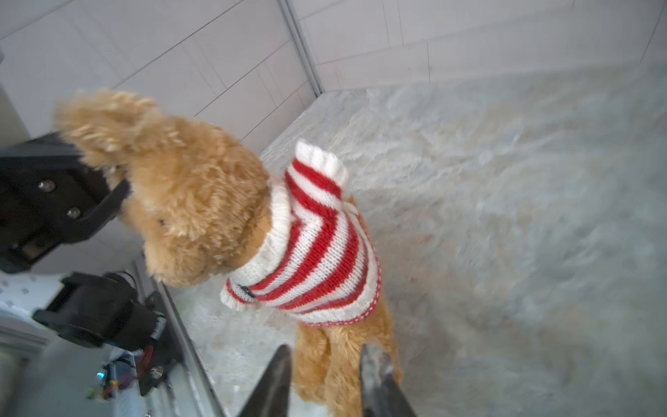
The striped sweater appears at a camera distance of 0.131 m.
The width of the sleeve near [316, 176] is 0.039 m.
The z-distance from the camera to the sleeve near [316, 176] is 0.139 m.
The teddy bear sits 0.133 m from the camera.
